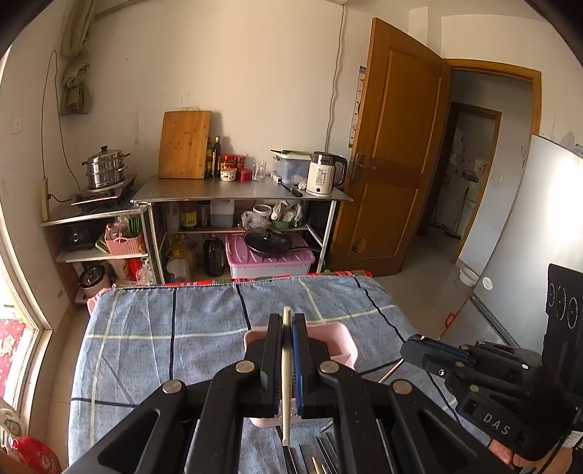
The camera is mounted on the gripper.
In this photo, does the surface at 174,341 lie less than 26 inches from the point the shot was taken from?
yes
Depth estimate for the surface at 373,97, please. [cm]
about 118.9 centimeters
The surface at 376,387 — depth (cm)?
about 6.9 centimeters
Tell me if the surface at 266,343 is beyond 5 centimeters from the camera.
yes
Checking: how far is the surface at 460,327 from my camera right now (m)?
about 0.842 meters
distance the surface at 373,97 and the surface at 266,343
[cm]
about 150.7 centimeters
